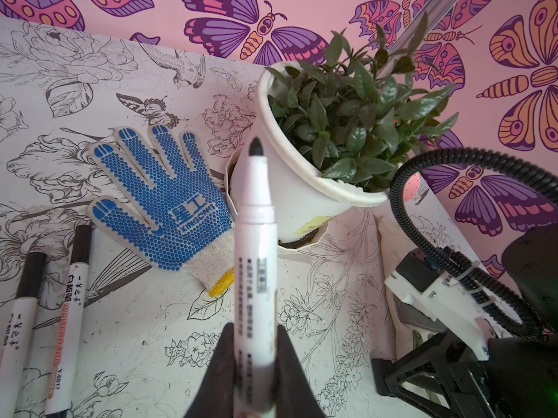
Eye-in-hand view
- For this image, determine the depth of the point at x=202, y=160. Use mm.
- 304 mm
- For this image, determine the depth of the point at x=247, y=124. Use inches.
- 15.4 in
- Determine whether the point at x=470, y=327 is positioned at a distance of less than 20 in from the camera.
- Yes
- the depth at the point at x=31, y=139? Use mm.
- 218 mm
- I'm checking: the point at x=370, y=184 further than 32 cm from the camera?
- No
